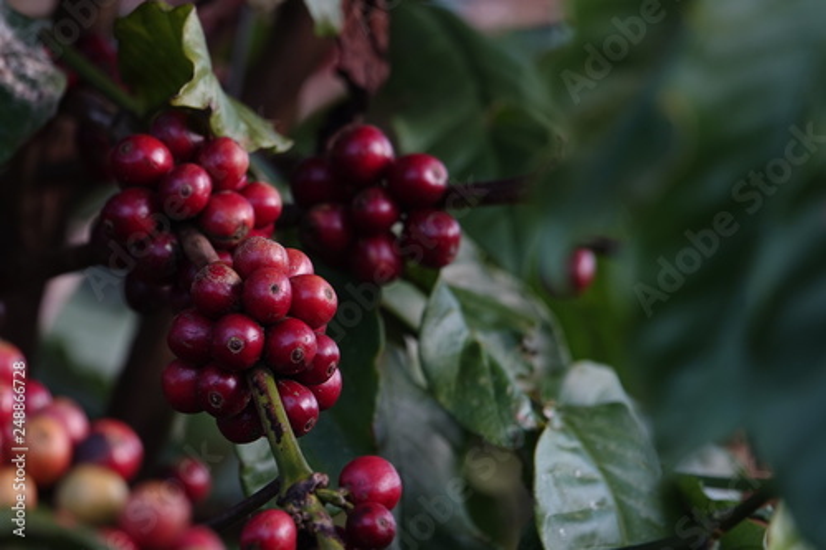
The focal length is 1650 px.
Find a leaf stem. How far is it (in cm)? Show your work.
Pixel: (278, 430)
Edge pixels: (256, 367), (296, 481)
Size in the image = √((296 - 256)² + (481 - 367)²) = 121 px
True size ≈ 2.3 cm
Distance from the camera = focal length × true size / size in the image = 1650 × 2.3 / 121 = 31.4 cm
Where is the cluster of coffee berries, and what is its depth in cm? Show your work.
Pixel: (253, 336)
Edge pixels: (220, 430), (291, 248)
Size in the image = √((291 - 220)² + (430 - 248)²) = 195 px
True size ≈ 4.0 cm
Distance from the camera = focal length × true size / size in the image = 1650 × 4.0 / 195 = 33.8 cm
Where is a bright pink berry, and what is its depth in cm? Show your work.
Pixel: (139, 161)
Edge pixels: (109, 162), (170, 157)
Size in the image = √((170 - 109)² + (162 - 157)²) = 61 px
True size ≈ 1.4 cm
Distance from the camera = focal length × true size / size in the image = 1650 × 1.4 / 61 = 37.9 cm
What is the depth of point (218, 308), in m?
0.340
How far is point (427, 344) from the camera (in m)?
0.428
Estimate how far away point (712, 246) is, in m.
0.278
